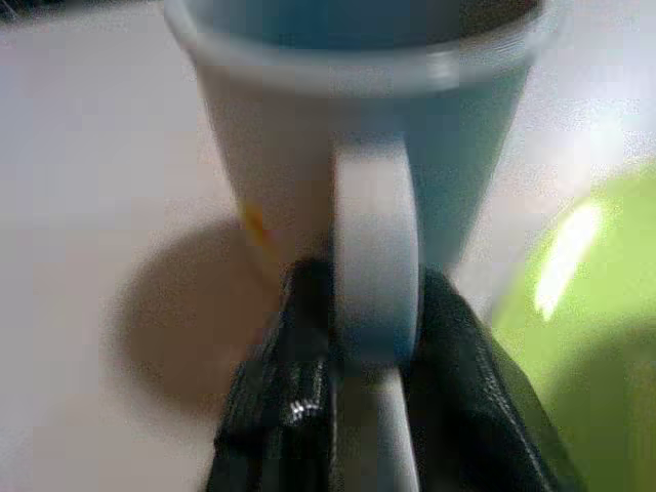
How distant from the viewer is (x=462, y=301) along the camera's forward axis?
0.230 feet

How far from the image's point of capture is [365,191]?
0.067 m

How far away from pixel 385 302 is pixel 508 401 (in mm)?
22

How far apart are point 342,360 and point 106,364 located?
0.119 meters

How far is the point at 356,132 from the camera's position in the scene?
7.4cm

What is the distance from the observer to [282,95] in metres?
0.074

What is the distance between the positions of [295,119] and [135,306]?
0.126 metres

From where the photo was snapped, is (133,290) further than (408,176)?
Yes

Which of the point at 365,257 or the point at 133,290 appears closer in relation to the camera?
the point at 365,257

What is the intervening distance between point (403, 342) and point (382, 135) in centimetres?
3.6

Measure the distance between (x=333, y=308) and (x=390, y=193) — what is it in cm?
2.1

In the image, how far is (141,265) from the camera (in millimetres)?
183

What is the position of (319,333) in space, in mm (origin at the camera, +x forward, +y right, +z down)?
(65, -2, 14)

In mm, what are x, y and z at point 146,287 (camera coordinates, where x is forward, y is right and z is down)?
(174, -77, 17)

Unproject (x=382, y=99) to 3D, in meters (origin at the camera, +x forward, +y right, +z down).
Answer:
(0.071, 0.009, -0.025)

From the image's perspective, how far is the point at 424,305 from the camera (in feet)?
0.222

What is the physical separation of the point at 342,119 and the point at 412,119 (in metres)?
0.013

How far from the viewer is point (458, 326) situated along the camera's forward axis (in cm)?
6.4

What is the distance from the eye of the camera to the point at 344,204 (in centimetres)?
6.6

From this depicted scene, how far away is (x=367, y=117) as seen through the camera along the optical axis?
0.072m
